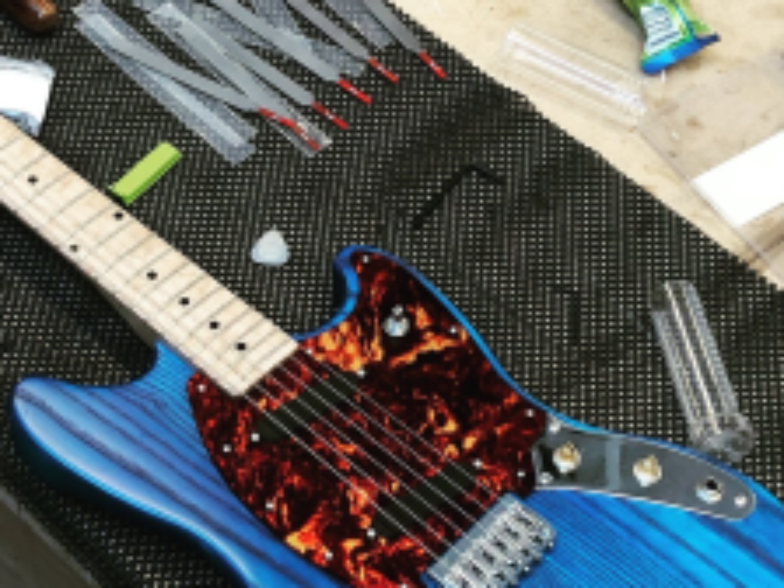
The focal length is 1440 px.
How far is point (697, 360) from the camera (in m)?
1.349
